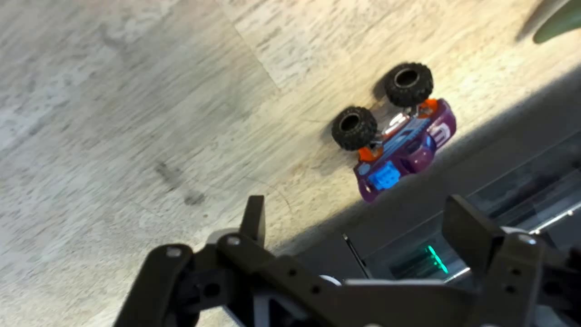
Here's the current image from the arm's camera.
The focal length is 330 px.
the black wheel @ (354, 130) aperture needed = 0.028 meters.
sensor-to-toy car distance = 0.202 meters.
